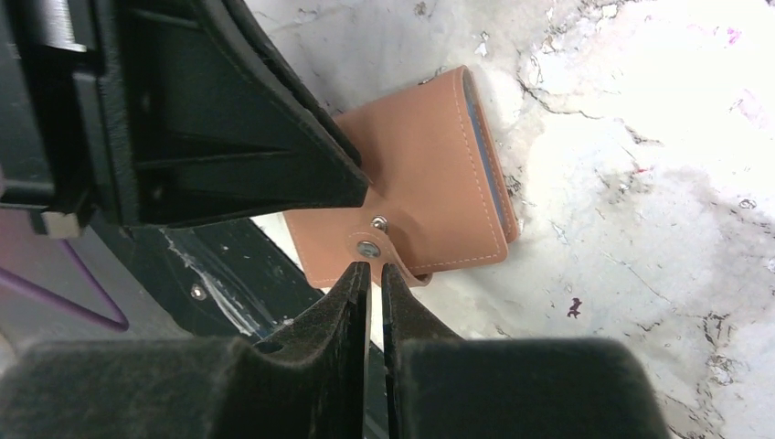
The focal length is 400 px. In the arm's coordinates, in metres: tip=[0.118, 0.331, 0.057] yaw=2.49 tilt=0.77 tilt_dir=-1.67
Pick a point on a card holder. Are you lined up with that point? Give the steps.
Card holder: at (431, 224)
Going straight down, the gripper lands at: (405, 252)
Error right in the image ≈ 0.012 m
Error up in the image ≈ 0.013 m
Image right, in the arm's axes = (cos(yaw), sin(yaw)) = (cos(2.49), sin(2.49)) = (-0.795, 0.606)
Image up, in the arm's axes = (-sin(yaw), cos(yaw)) = (-0.606, -0.795)
Move = error right × image right + error up × image up = 0.012 × (-0.795, 0.606) + 0.013 × (-0.606, -0.795) = (-0.017, -0.003) m
New position = tip + move = (0.118, 0.331) + (-0.017, -0.003) = (0.101, 0.328) m
Length of the move = √((-0.017)² + (-0.003)²) = 0.017 m
Lined up (within 0.02 m)? 0.017 < 0.02, so yes
